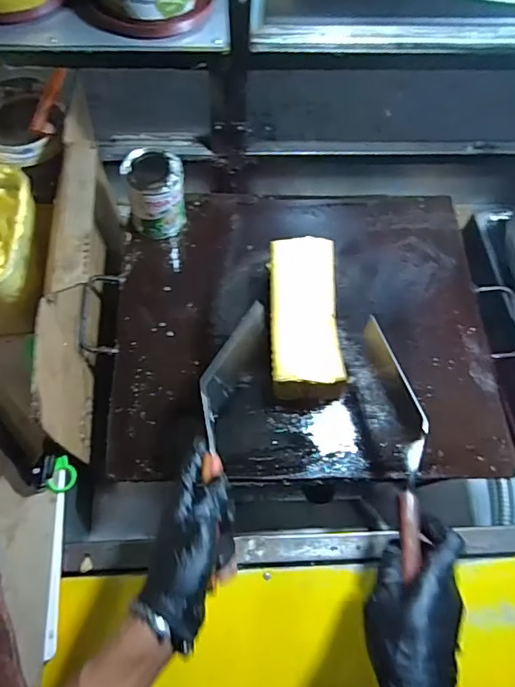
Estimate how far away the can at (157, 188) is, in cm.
68.1
